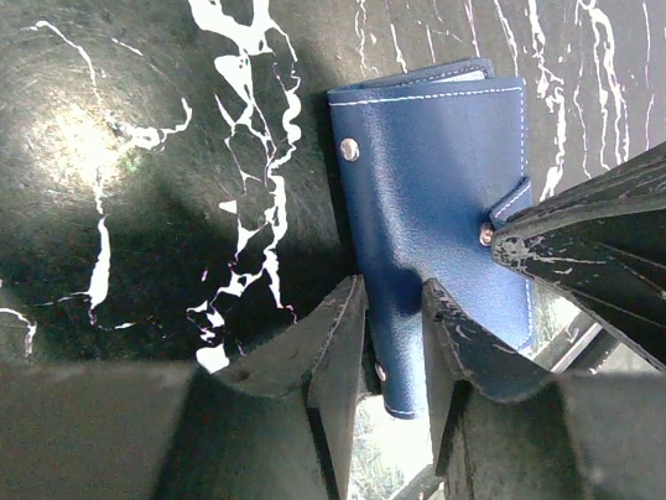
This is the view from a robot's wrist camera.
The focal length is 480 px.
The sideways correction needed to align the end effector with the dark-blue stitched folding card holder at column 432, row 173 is 12 millimetres to the right.
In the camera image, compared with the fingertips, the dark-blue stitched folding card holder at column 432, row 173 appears higher.
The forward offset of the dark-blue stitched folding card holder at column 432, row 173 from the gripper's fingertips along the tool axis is 23 millimetres.
